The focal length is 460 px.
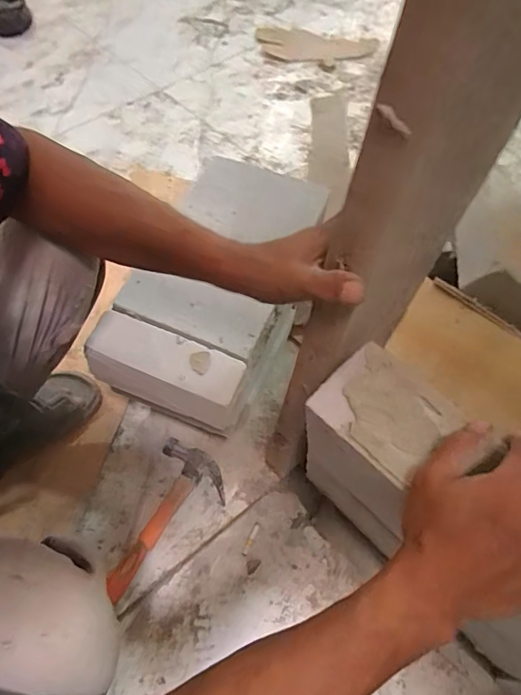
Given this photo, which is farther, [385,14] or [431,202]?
[385,14]

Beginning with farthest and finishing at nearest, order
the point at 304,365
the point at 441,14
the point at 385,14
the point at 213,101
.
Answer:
the point at 385,14, the point at 213,101, the point at 304,365, the point at 441,14

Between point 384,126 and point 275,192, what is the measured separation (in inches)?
19.77

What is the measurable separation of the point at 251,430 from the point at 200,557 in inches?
8.58

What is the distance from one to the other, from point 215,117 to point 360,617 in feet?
3.952

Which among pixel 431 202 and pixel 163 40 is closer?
pixel 431 202

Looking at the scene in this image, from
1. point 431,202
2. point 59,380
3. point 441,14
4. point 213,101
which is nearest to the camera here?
point 441,14

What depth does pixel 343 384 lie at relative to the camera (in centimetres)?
35.6

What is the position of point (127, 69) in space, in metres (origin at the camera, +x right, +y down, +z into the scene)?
(-0.364, -0.730, 1.312)

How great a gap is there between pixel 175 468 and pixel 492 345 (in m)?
0.561

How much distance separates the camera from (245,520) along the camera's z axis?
663mm

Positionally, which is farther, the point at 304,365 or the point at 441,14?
the point at 304,365

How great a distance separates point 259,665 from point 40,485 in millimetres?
522

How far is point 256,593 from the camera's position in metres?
0.608

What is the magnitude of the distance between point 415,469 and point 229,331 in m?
0.324

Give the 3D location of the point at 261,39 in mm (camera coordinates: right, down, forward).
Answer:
(-7, -847, 1417)

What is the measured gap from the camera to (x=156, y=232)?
39.5cm

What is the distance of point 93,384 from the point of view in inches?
29.19

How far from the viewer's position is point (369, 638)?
0.832ft

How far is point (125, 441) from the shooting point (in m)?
0.721

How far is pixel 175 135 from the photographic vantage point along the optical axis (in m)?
1.167

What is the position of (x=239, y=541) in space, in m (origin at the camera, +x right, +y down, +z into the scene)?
(-0.033, 0.291, 0.644)

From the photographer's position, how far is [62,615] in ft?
0.865
